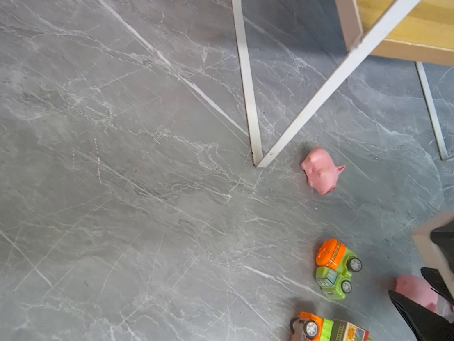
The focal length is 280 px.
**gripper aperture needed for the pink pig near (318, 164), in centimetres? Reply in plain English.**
The pink pig near (318, 164) is roughly 4.0 centimetres across.

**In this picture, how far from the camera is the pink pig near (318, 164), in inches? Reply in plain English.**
Along the camera's viewing axis, the pink pig near (318, 164) is 11.4 inches out.

